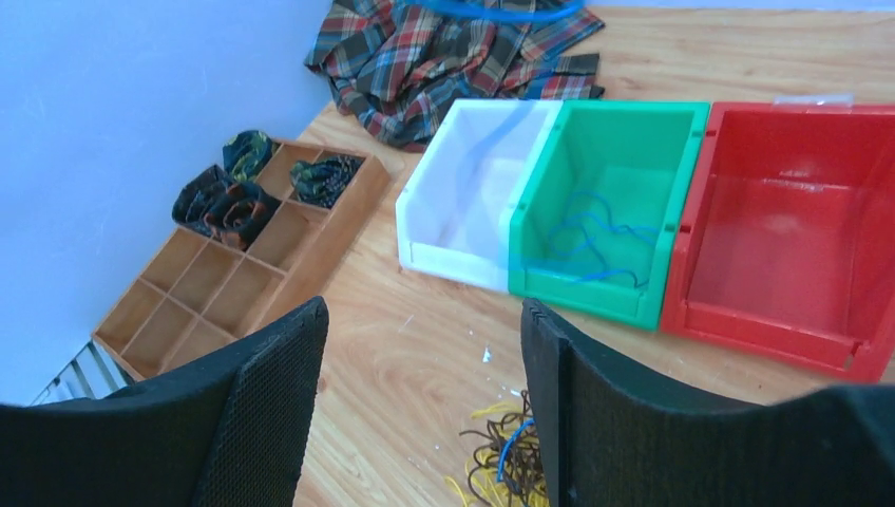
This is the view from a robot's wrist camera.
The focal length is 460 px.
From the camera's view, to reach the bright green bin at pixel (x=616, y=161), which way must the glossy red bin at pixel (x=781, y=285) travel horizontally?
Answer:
left
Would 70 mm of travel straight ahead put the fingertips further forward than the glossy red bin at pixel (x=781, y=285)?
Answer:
no
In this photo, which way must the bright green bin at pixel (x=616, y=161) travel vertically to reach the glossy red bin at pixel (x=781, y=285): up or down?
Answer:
down
